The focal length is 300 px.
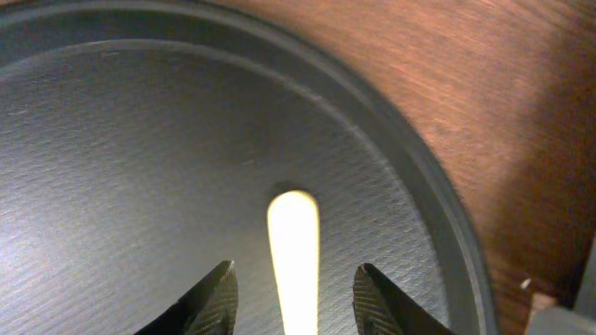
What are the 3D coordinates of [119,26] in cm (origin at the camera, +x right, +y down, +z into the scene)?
(-9.0, -7.2, 15.4)

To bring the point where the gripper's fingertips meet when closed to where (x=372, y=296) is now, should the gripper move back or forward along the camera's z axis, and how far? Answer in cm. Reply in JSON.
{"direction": "back", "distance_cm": 1.9}

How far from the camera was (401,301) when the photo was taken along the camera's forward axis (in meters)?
0.067

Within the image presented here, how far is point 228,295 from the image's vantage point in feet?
0.286

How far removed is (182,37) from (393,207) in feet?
0.467

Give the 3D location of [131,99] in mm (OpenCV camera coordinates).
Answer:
(-88, -36, 161)

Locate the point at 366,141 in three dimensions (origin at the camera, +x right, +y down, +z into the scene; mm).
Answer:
(38, -13, 164)

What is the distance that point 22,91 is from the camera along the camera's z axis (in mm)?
160

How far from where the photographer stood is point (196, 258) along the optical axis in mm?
160

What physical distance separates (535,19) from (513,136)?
2.70 inches

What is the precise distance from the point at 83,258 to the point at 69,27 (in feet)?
0.395

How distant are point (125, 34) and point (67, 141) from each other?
6.5 cm

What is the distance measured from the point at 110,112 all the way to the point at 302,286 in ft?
0.454

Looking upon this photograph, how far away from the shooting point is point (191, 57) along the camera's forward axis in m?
0.161

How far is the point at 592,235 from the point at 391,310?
178 mm

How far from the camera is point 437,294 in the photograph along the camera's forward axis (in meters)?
0.163

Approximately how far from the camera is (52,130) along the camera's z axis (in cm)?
16.0

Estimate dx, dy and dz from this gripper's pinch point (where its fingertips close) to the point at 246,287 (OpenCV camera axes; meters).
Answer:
(-0.026, 0.029, 0.065)

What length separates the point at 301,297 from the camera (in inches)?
6.30

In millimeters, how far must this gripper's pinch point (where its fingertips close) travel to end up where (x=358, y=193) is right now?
78

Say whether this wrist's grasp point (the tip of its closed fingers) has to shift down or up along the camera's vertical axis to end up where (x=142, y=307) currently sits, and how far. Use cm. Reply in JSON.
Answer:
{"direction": "down", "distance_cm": 4.0}

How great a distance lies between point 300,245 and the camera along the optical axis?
0.527 feet
